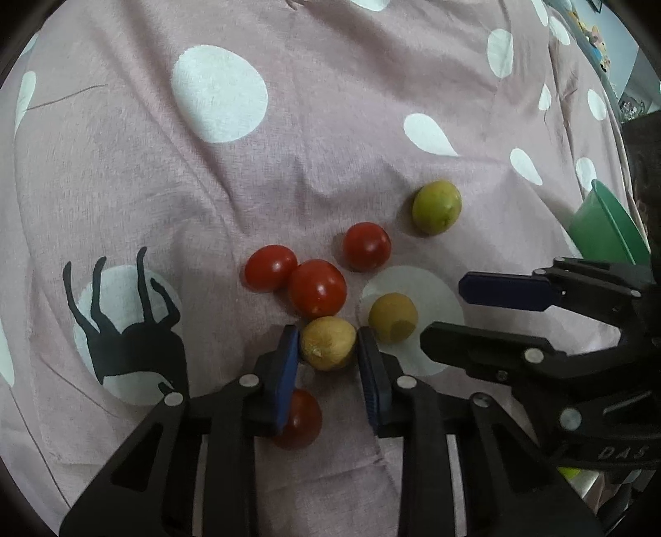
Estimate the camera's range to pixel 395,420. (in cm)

About 6.6 centimeters

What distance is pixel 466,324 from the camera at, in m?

About 0.143 meters

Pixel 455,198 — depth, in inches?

About 6.3 inches

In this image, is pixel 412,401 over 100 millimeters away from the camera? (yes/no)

No

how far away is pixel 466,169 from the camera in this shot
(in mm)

About 193 millimeters

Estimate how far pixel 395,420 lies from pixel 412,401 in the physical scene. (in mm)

About 8 millimeters

